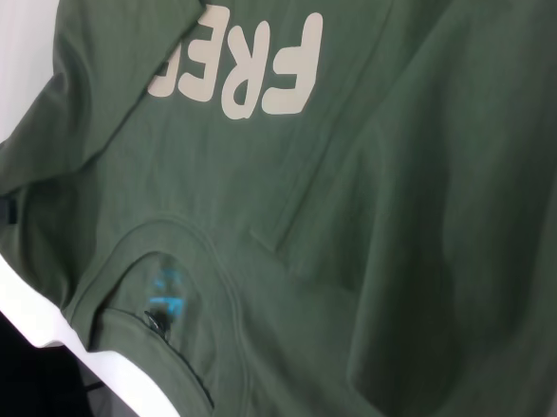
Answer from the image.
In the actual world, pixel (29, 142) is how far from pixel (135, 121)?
I get 3.8in.
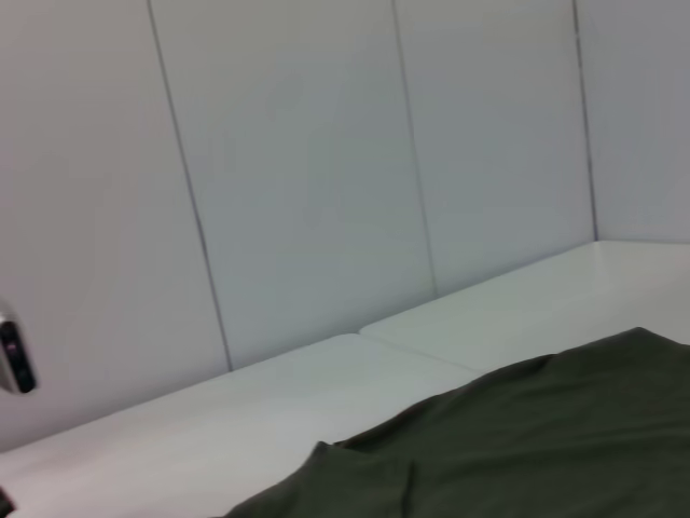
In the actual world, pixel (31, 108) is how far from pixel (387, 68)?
I get 20.6in.
